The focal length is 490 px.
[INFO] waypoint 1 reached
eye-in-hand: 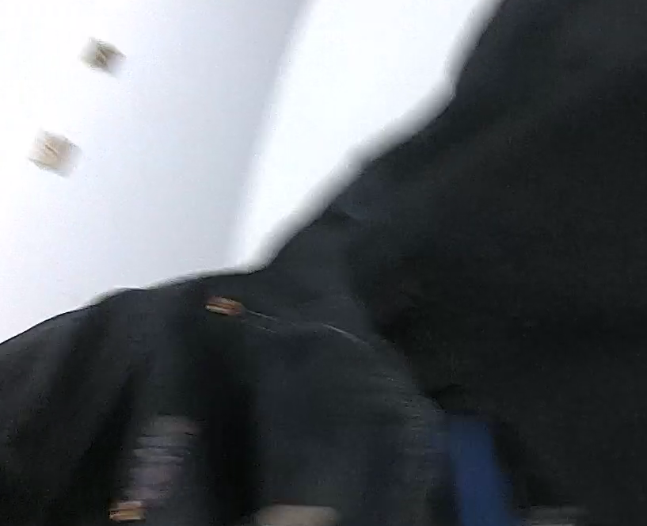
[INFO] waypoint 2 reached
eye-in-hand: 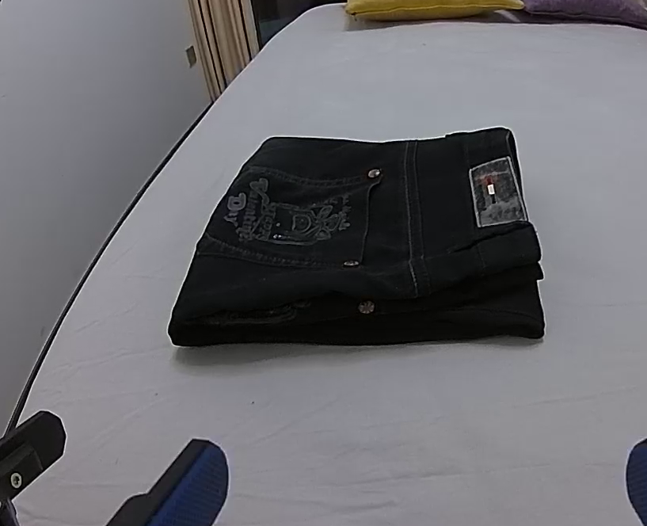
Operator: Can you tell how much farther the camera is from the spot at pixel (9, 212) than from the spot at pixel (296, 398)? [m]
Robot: 0.90 m
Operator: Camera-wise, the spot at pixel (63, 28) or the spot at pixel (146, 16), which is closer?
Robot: The spot at pixel (63, 28)
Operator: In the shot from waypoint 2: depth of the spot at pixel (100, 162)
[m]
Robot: 1.63 m
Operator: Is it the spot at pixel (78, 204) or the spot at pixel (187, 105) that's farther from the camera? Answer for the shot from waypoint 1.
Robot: The spot at pixel (187, 105)
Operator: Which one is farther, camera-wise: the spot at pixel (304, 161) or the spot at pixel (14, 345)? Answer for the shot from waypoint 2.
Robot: The spot at pixel (14, 345)
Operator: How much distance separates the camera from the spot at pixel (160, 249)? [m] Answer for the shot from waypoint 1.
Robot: 1.29 m
